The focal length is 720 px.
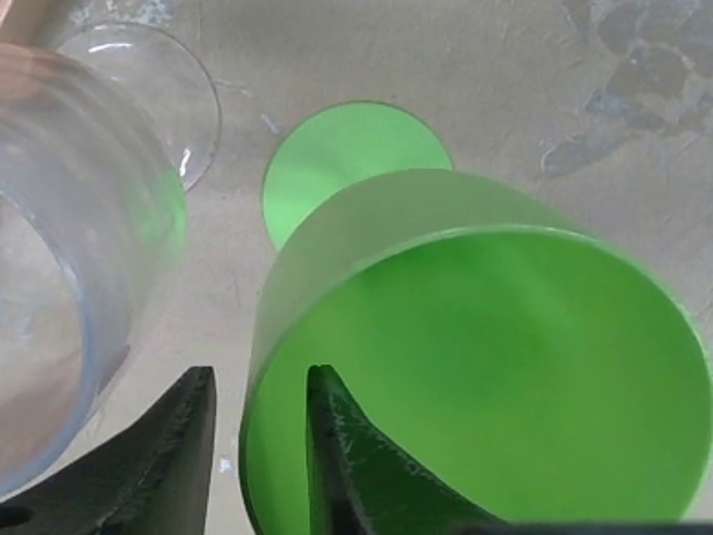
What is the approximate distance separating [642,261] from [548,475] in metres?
0.166

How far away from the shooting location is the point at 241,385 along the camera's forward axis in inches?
11.84

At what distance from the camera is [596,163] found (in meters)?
0.283

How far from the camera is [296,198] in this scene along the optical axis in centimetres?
27.1

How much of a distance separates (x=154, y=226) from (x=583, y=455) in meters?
0.101

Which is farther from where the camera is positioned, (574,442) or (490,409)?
(490,409)

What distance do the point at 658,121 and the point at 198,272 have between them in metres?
0.186

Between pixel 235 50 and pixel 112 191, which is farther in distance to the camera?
pixel 235 50

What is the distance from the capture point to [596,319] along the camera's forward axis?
154 millimetres

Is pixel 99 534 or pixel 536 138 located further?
pixel 536 138

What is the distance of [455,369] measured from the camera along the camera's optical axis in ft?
0.640

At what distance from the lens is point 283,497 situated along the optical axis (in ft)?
0.445

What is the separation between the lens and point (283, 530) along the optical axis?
13.1 cm

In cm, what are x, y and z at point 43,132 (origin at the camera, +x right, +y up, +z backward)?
(-4.4, 1.9, -9.7)

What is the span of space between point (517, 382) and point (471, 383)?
1.4 cm

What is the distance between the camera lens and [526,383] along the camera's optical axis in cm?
17.8

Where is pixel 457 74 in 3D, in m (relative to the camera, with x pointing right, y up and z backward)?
(0.037, 0.071, -0.264)

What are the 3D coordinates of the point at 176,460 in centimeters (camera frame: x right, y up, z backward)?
(-2.5, -2.7, -9.8)

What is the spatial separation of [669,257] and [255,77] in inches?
7.18

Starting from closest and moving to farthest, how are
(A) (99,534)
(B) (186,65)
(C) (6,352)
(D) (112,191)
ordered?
(A) (99,534)
(D) (112,191)
(C) (6,352)
(B) (186,65)

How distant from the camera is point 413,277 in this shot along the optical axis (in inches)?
8.22

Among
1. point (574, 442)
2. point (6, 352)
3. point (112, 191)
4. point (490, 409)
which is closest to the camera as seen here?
point (112, 191)

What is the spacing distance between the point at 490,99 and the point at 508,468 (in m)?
0.149
